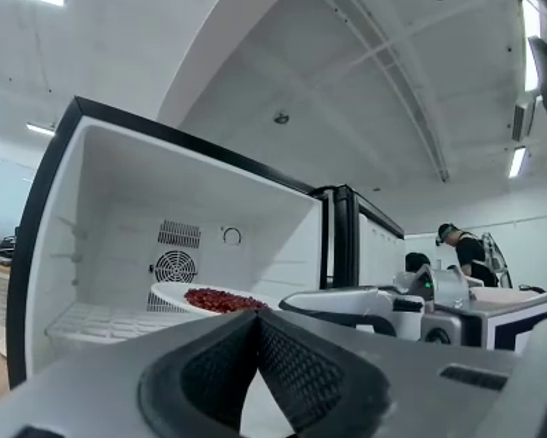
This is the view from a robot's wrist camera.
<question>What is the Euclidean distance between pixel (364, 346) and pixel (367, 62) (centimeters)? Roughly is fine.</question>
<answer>I get 287 cm.</answer>
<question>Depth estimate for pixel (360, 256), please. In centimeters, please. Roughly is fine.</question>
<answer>33 cm from the camera.</answer>
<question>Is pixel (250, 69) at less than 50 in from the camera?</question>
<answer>nope</answer>
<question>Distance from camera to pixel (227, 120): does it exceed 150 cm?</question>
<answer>yep</answer>
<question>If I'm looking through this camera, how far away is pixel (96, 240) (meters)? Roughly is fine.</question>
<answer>It's 0.29 m away.</answer>
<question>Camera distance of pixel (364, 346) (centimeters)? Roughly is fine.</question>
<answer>The depth is 7 cm.</answer>
